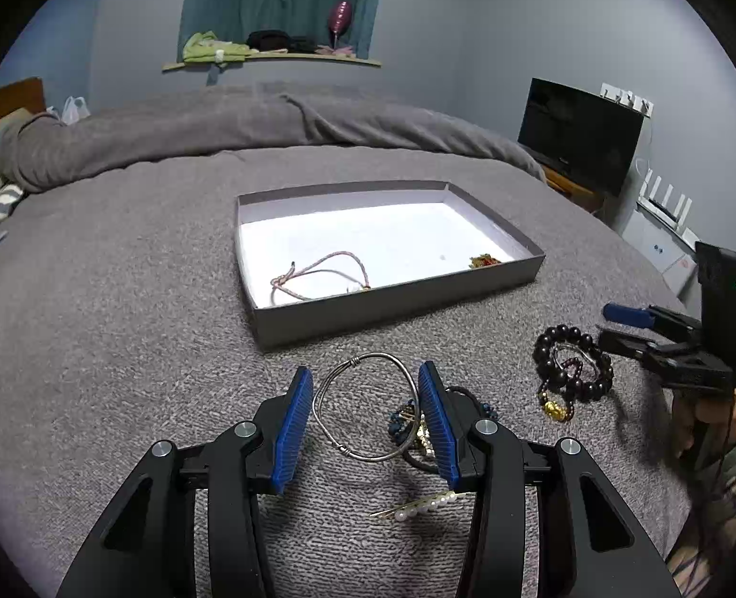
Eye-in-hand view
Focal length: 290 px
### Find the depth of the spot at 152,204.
34.0 centimetres

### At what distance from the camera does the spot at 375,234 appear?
31.7 centimetres

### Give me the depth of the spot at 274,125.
56.9 centimetres

